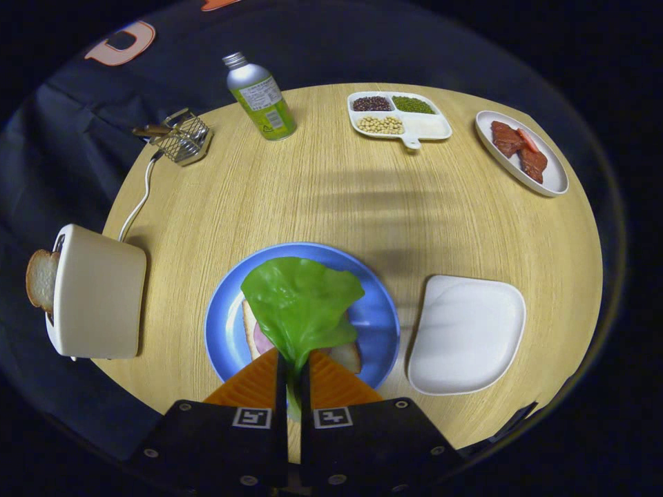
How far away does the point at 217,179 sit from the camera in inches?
12.91

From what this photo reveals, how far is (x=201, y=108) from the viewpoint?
21.51 inches

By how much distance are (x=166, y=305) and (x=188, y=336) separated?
0.07 meters

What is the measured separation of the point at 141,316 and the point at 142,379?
0.466ft

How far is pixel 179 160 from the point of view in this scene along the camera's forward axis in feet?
1.11

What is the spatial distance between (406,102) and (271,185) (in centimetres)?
30.8

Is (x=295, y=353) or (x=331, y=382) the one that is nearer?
(x=331, y=382)

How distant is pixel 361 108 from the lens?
1.056ft

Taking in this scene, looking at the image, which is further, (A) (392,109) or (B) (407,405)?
(A) (392,109)

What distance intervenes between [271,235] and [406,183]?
7.39 inches

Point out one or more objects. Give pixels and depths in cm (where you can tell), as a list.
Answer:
- blue plate (378, 314): 20.6 cm
- toast slice (41, 277)
- leafy greens (298, 300)
- toaster (98, 293)
- white tray (465, 335): 19.5 cm
- tabletop (329, 186): 28.5 cm

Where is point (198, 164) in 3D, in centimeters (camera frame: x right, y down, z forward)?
(-24.9, -19.3, 35.7)

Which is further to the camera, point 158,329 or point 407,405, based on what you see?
point 158,329

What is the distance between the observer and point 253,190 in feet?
1.00

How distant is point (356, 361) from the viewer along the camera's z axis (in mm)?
187

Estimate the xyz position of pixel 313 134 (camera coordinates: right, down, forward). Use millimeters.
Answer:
(-22, -216, 328)

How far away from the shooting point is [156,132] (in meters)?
0.23

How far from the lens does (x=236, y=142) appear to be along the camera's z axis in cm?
35.8
